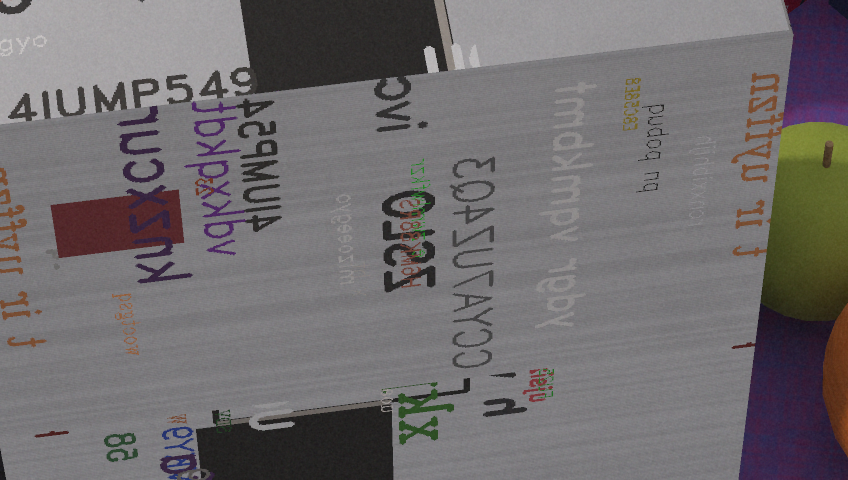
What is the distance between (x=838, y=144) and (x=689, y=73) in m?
0.302

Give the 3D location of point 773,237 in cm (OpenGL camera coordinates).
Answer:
(10.4, 0.1, -101.7)

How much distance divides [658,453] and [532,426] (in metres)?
0.038

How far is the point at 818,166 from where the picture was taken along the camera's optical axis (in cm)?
101.9

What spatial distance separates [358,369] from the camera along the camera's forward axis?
2.631ft

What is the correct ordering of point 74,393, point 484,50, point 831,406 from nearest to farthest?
1. point 484,50
2. point 74,393
3. point 831,406

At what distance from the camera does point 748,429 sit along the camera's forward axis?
3.381 ft

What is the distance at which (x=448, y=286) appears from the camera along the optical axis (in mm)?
781

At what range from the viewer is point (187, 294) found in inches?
30.24

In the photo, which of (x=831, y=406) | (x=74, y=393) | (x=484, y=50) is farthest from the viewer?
(x=831, y=406)

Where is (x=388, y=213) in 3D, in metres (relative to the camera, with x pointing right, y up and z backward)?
(-0.008, 0.006, -0.755)

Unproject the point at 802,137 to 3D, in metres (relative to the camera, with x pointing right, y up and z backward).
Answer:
(0.114, 0.031, -1.029)

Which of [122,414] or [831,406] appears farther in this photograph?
[831,406]

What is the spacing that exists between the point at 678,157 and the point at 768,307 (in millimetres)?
295

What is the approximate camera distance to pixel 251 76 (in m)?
0.719

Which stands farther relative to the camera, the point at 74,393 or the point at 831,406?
the point at 831,406

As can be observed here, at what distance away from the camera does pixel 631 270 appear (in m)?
0.786

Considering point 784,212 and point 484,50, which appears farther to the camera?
point 784,212

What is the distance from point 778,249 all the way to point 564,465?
19.0 centimetres

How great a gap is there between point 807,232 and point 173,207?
31.9cm

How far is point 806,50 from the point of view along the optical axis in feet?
3.673

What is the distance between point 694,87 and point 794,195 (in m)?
0.286

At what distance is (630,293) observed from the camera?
794 mm
